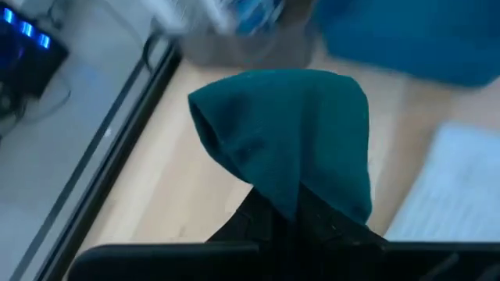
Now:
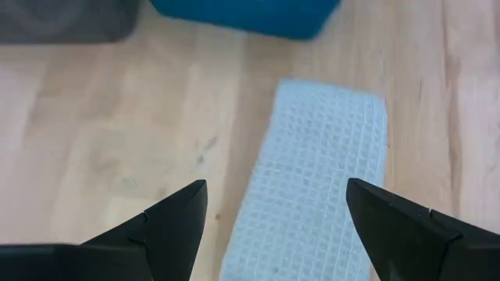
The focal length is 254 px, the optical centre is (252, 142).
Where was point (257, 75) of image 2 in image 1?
[413, 116]
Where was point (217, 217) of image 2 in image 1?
hidden
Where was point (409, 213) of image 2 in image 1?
on the gripper
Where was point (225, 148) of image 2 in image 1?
[375, 175]
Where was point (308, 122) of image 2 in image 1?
[470, 167]
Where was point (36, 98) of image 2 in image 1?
hidden
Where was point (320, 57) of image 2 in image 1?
[486, 107]
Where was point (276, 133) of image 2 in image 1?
[433, 172]
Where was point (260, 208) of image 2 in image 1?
[409, 236]
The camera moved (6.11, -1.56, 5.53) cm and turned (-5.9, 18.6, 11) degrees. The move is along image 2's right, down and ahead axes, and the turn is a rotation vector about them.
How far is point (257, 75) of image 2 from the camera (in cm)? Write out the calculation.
In image 1: (413, 116)
Lens distortion: small
With the camera's turn undone = (413, 116) rotated by (5.9, -18.6, -11) degrees = (308, 74)
Shift in x = 308 - 257 = 51 px
Pixels from centre = 308 - 252 = 56 px
Depth = (focal length * move right - pixels from centre * move ahead) / shift = (254 * 6.11 - 56 * 5.53) / 51 = (1551.94 - 309.68) / 51 = 1242.26 / 51 = 24.4 cm
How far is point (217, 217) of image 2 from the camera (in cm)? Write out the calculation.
In image 1: hidden, so can't triangulate
Depth by eye: about 20.7 cm
